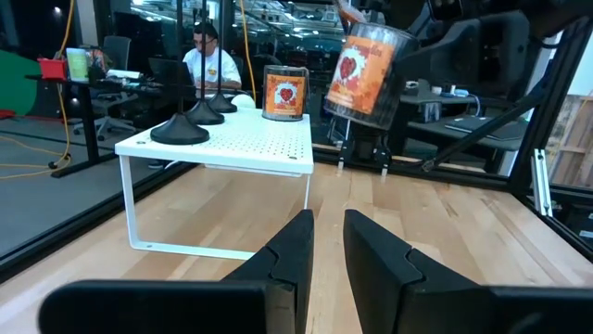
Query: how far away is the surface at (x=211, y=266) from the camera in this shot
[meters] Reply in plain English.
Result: 0.35 metres from the camera.
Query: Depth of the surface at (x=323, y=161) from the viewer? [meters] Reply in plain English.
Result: The camera is 0.76 metres from the surface at (x=323, y=161).
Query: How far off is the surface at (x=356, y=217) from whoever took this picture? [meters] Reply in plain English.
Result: 0.10 metres or so.
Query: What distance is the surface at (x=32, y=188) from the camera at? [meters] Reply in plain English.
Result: About 2.16 metres from the camera.
